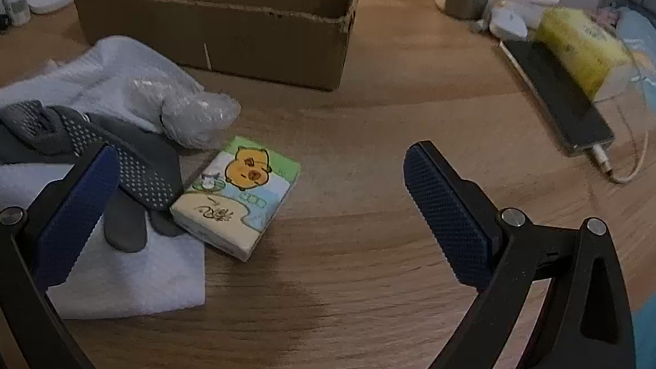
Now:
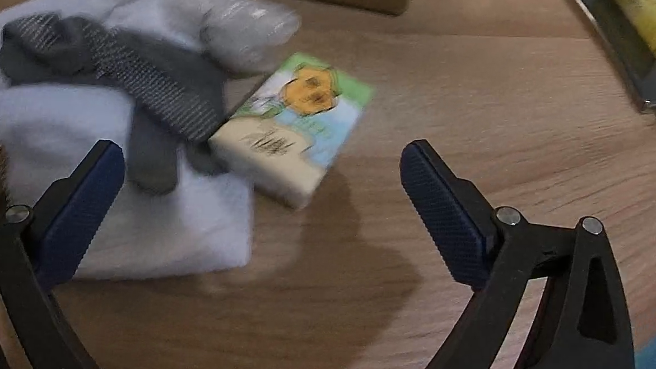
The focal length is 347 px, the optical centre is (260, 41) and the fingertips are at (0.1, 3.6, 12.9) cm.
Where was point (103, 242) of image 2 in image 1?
[86, 290]
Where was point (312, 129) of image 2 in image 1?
[250, 200]
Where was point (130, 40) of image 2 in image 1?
[100, 126]
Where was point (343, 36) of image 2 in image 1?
[280, 113]
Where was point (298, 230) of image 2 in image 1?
[243, 277]
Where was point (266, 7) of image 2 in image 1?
[212, 97]
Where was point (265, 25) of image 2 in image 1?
[212, 113]
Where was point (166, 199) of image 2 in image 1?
[137, 255]
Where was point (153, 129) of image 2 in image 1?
[124, 199]
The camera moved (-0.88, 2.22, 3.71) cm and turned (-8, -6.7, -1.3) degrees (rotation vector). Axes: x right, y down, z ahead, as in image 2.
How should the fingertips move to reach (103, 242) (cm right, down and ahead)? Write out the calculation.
Same point in image 1: (86, 290)
Lens distortion: too large to triangulate
Estimated depth ≈ 11.6 cm
Right of the camera ≈ -6.6 cm
Down from the camera ≈ 8.4 cm
From the fingertips = (right, down, depth) − fingertips = (-6.6, 8.4, 11.6) − (0.1, 3.6, 12.9) = (-6.7, 4.8, -1.3) cm
Would the fingertips close on that exact spot? no
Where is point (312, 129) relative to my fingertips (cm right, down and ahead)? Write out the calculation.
Same point in image 1: (250, 200)
Lens distortion: too large to triangulate
Estimated depth ≈ 13.7 cm
Right of the camera = (x − centre x) × depth / focal length = (312 − 260) × 13.7 / 347 = 2.1 cm
Down from the camera = (y − centre y) × depth / focal length = (129 − 41) × 13.7 / 347 = 3.5 cm
From the fingertips = (right, down, depth) − fingertips = (2.1, 3.5, 13.7) − (0.1, 3.6, 12.9) = (2.0, -0.1, 0.8) cm
Would the fingertips close on that exact spot? maybe
